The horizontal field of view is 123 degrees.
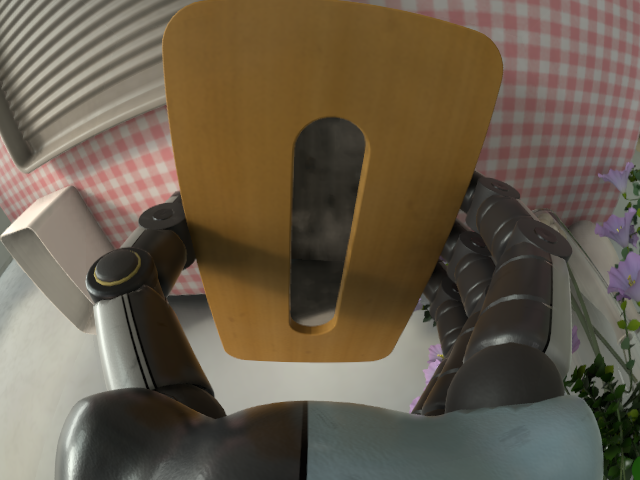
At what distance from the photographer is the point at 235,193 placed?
119mm

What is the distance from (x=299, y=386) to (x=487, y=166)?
0.32 m

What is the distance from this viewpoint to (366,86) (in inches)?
3.68

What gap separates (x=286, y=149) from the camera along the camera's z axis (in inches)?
4.26

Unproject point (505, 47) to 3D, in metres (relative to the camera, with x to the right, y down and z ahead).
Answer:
(0.163, -0.169, 0.188)

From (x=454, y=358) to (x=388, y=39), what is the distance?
106 millimetres

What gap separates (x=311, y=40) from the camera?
82 mm

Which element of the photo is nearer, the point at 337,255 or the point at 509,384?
the point at 509,384

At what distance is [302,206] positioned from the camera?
248mm

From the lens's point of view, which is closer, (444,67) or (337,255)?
(444,67)

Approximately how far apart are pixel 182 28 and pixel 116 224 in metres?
0.36

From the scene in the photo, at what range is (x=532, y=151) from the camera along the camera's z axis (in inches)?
9.89

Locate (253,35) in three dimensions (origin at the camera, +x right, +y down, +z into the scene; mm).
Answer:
(-22, -67, 80)

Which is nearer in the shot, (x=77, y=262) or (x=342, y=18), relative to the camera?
(x=342, y=18)

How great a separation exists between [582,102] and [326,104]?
310 mm

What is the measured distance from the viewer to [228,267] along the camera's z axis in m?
0.15

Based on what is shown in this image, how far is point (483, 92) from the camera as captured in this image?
0.09m

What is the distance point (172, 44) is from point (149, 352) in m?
0.10

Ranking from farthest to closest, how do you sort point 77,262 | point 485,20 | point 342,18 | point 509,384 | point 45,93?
point 77,262 > point 45,93 > point 485,20 > point 342,18 > point 509,384

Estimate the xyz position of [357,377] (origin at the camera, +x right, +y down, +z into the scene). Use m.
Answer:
(0.043, 0.157, 0.315)

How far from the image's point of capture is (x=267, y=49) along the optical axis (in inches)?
3.29

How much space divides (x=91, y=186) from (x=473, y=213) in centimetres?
40.8

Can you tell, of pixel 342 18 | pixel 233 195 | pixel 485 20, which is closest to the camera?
pixel 342 18
